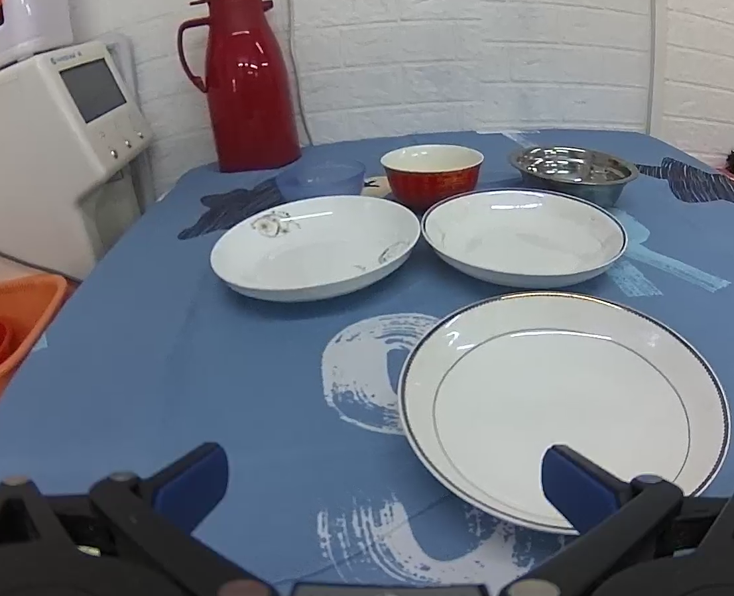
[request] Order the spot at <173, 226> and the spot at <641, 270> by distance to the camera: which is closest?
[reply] spot at <641, 270>
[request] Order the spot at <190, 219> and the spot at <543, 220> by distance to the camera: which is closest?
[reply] spot at <543, 220>
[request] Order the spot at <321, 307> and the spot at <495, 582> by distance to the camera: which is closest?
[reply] spot at <495, 582>
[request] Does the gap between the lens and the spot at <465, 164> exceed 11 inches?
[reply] yes
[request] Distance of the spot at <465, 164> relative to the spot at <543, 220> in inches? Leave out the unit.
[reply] 4.9
